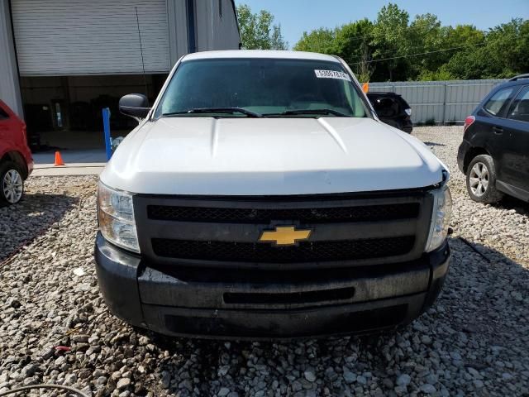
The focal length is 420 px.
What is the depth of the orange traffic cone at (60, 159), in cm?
1023.4
